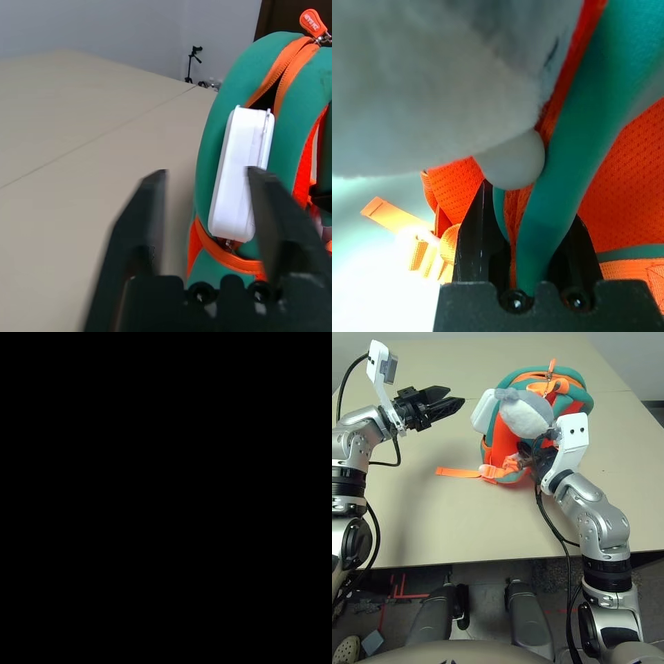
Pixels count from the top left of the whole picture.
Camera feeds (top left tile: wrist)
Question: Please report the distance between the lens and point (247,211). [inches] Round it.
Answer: 7in

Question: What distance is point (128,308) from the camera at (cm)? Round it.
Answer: 6cm

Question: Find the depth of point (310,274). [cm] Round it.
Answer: 6cm

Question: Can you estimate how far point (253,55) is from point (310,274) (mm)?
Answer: 180mm

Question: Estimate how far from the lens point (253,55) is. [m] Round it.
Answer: 0.20m

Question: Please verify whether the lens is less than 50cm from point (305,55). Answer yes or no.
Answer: Yes

